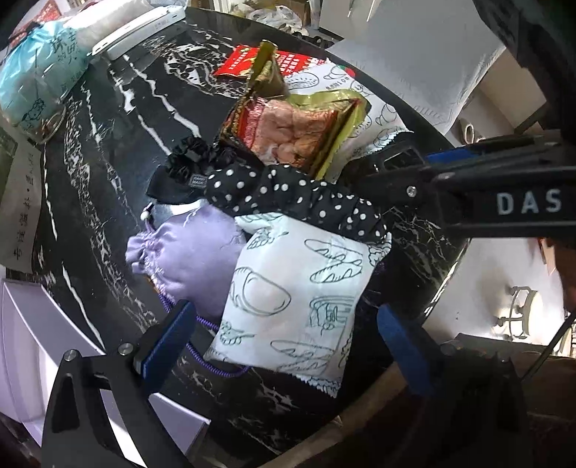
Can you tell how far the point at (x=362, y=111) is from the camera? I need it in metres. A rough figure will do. It's about 0.10 m away.
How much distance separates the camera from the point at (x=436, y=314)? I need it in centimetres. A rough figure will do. 90 cm, roughly.
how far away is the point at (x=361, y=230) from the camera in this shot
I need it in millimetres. I'd estimate 104 mm.
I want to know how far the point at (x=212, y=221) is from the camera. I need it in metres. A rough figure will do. About 0.12 m from the camera.
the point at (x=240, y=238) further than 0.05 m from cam Yes
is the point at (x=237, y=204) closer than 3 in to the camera No
